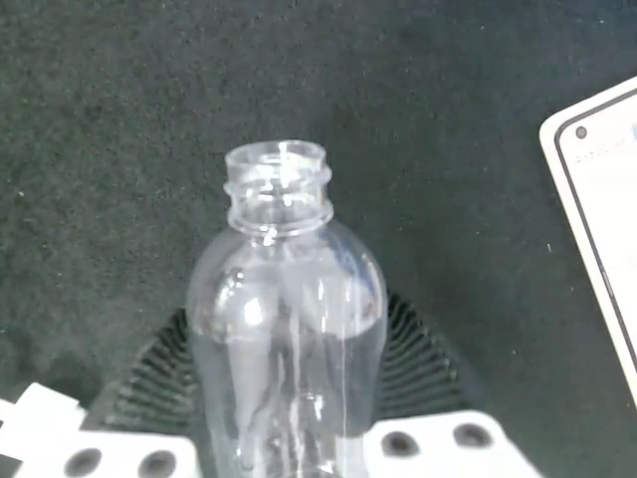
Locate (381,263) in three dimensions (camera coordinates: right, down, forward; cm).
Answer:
(2.7, 1.2, 17.8)

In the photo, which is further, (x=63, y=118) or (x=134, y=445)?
(x=63, y=118)

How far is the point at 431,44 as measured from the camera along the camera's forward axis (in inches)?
6.73

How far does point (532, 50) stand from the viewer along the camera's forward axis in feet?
0.571

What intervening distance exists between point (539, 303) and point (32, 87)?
0.684 feet

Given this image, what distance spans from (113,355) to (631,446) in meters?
0.220

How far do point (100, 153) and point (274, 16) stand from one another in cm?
8.0

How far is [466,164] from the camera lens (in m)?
0.177

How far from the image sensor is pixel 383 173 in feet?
0.572

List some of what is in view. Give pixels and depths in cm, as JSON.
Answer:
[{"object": "phone", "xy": [602, 199], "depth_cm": 17.9}]

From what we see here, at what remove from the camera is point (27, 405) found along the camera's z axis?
6.06 inches

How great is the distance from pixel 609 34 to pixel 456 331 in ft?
0.428

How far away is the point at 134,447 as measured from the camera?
3.01 inches

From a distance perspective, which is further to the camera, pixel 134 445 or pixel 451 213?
pixel 451 213

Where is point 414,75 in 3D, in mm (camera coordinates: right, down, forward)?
(39, -60, 172)

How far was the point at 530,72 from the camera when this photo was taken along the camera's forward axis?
0.175 meters

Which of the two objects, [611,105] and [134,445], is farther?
[611,105]

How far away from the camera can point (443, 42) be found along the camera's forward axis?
6.74 inches
